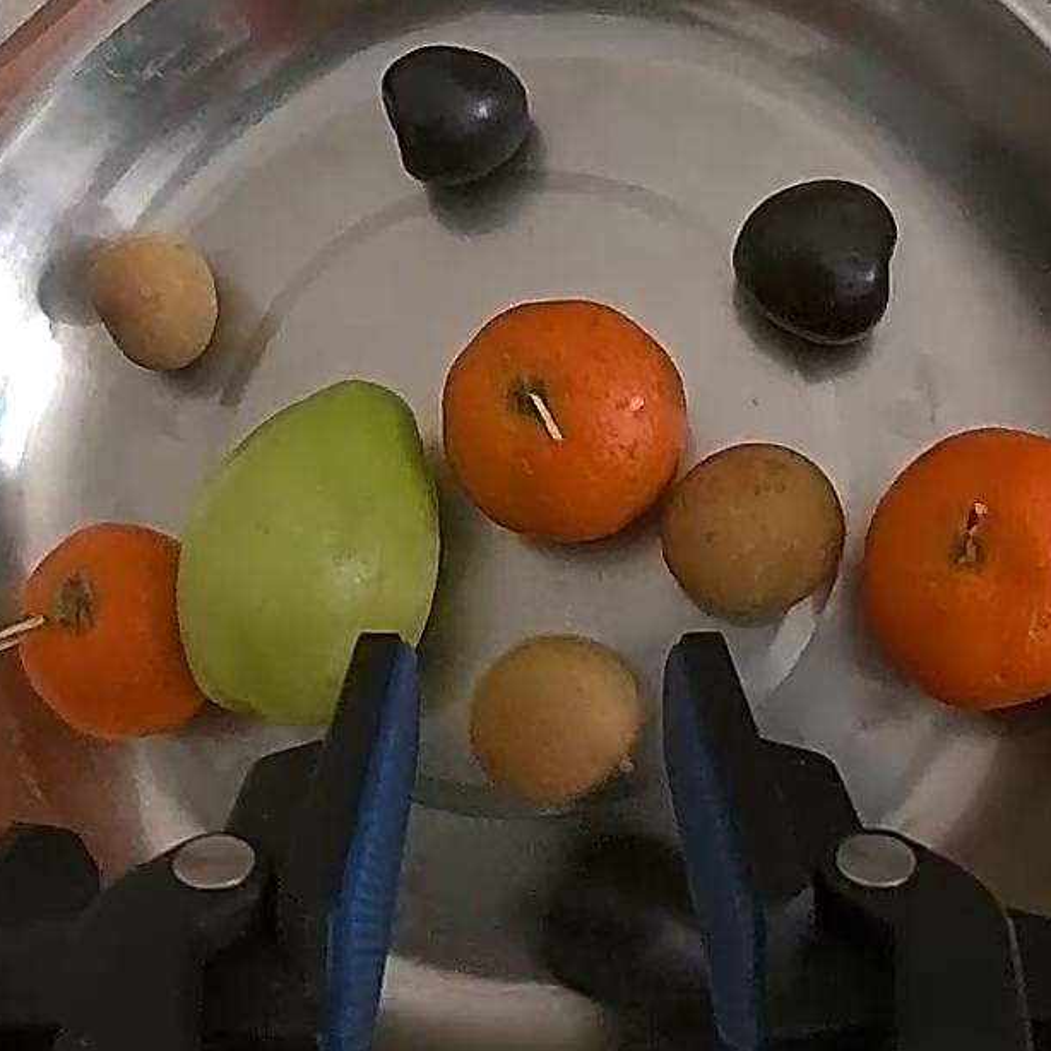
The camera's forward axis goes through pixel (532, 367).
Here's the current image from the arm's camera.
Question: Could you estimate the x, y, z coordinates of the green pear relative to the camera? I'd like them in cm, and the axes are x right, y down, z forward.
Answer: (-3.1, 2.3, 14.6)

